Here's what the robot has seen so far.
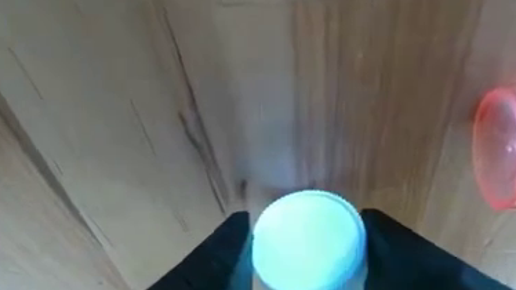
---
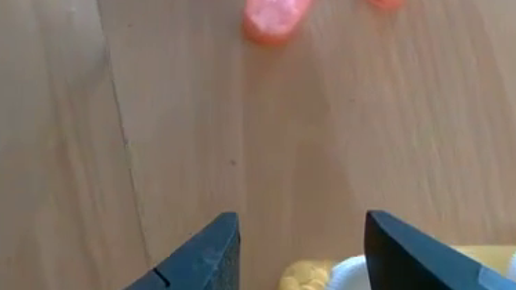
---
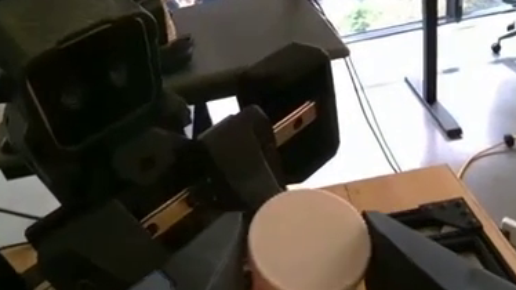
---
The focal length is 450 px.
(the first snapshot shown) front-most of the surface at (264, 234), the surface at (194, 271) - The surface at (194, 271)
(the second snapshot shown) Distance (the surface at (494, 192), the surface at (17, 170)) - 27.4 centimeters
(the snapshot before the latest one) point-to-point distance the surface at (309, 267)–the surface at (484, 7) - 14.1 centimeters
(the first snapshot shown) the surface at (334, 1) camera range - 7.4 centimeters
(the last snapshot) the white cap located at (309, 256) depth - 9.2 centimeters
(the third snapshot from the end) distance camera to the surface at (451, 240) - 13.4 centimeters
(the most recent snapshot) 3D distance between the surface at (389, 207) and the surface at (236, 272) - 57.9 centimeters
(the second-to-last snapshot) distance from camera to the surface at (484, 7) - 20.0 centimeters
